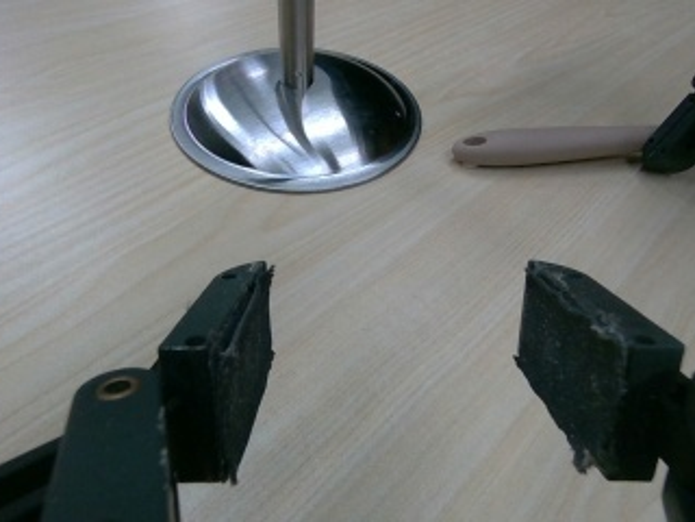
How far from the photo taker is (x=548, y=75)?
337 millimetres

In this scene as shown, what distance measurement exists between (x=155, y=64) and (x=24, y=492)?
0.302 meters

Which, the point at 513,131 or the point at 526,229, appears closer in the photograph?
the point at 526,229

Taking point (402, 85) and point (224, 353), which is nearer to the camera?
point (224, 353)

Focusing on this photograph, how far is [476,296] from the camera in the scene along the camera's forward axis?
0.202m

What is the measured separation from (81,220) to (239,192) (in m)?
0.071

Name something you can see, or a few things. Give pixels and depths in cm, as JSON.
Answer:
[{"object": "pale handle", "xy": [552, 146], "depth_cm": 26.0}]

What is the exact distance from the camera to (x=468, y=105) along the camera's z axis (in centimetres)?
30.2

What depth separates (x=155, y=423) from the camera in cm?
6.1

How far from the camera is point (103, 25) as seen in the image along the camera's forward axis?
0.336m

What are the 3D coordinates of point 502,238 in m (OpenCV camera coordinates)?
(0.075, -0.011, 0.226)

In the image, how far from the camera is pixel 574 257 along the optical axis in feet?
0.726

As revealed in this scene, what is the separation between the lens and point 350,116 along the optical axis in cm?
27.2

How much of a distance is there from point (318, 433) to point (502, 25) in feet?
1.210

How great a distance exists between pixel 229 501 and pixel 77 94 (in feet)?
0.815

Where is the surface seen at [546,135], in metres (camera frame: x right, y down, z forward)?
(0.112, -0.071, 0.263)

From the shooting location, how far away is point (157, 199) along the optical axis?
226 mm

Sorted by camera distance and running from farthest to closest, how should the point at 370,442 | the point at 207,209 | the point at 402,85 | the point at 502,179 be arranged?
the point at 402,85 → the point at 502,179 → the point at 207,209 → the point at 370,442
